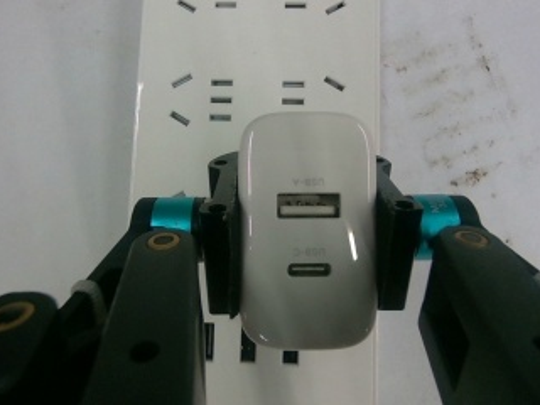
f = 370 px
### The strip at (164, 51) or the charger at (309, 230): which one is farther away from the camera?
The more distant is the strip.

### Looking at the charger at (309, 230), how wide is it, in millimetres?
Around 34 millimetres, I'd say.

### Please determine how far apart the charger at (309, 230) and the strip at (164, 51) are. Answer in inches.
I'd say 3.4 inches.

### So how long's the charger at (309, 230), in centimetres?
It's 6.0 centimetres long.

